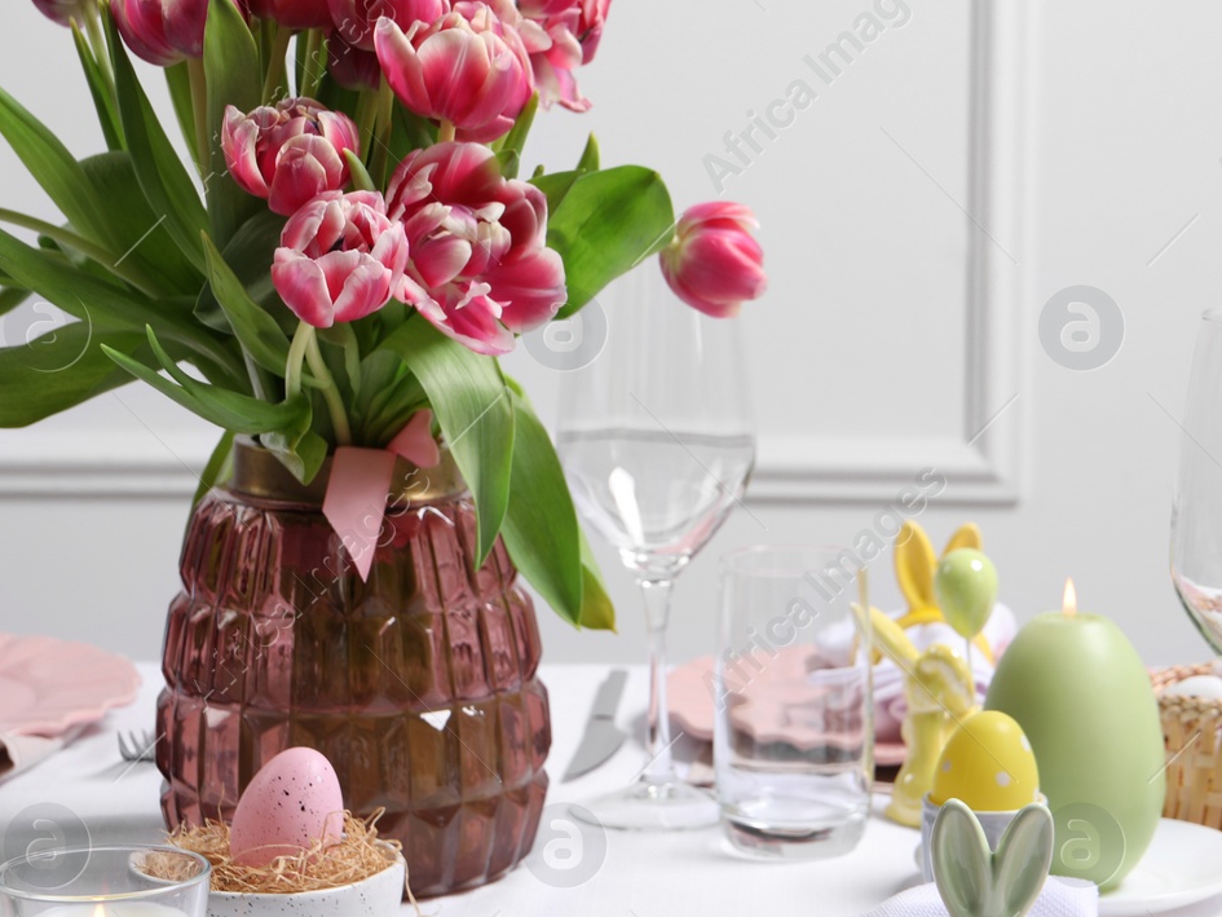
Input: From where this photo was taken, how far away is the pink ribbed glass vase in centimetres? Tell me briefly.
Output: About 115.2 centimetres from the camera.
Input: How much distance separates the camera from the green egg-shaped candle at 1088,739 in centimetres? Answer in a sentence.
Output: The camera is 119.0 centimetres from the green egg-shaped candle at 1088,739.
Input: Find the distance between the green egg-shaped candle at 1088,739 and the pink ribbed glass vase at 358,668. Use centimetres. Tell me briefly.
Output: Just about 30.3 centimetres.
